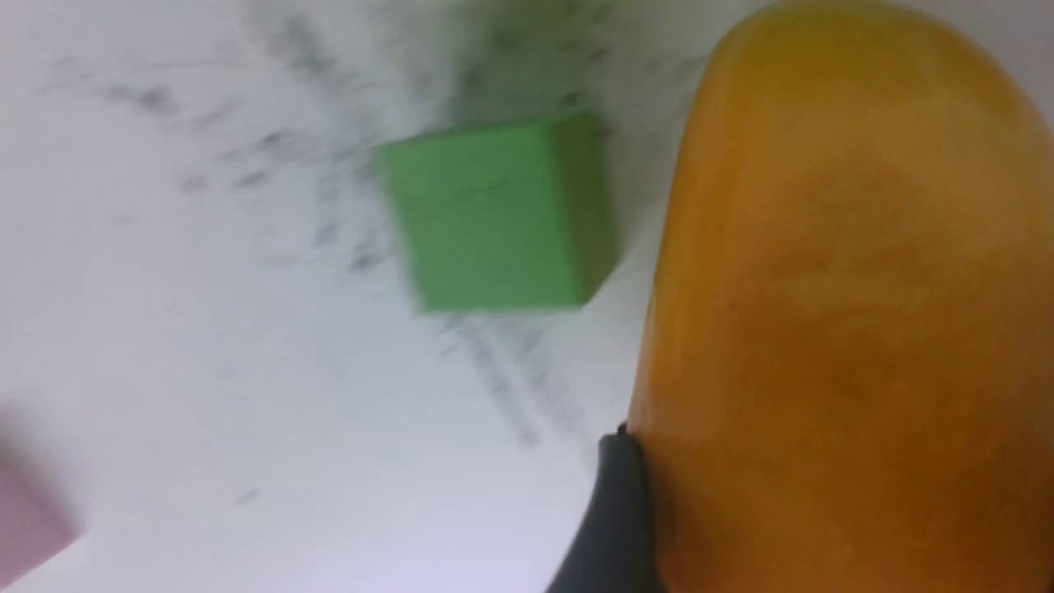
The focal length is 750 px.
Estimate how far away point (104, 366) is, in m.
0.24
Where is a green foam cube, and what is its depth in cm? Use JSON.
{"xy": [501, 213], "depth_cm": 13.4}
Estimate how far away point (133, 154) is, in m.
0.20
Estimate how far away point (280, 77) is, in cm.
17.8
